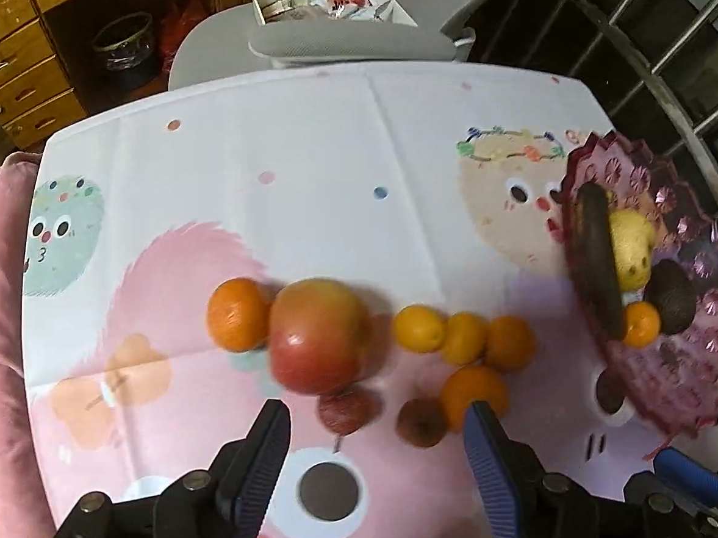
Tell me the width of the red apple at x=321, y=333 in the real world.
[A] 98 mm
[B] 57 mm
B
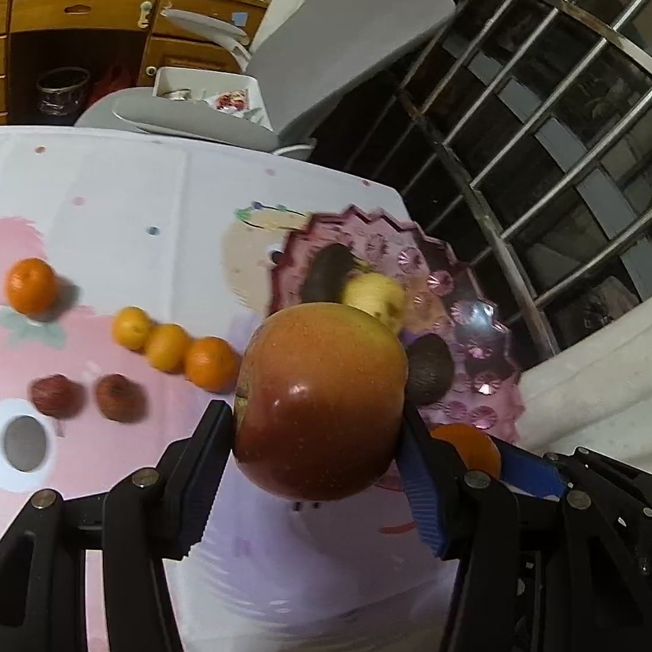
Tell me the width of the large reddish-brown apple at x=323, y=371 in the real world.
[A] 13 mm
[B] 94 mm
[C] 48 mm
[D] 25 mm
C
